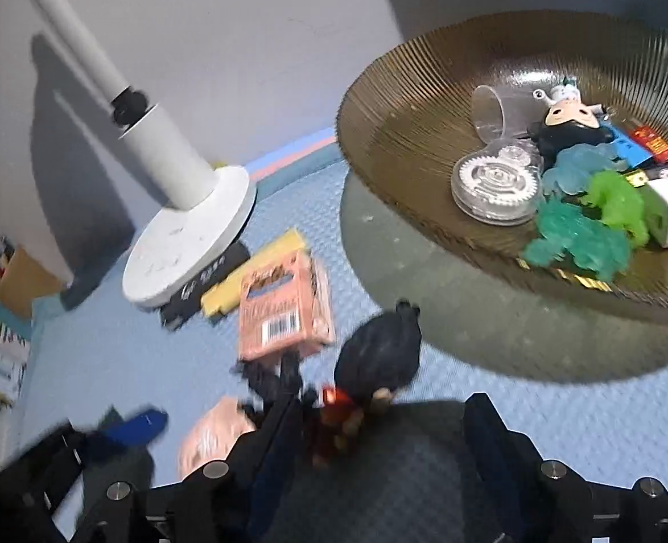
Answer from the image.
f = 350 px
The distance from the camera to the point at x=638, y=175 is 12.5 cm.
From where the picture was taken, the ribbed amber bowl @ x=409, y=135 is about 19.8 cm away.
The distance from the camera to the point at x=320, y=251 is 21.6 cm.
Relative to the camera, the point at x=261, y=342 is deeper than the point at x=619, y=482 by 8.9 cm.
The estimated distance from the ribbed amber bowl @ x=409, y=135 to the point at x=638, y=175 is 13.4 cm.
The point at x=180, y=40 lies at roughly 25.0 cm from the camera.
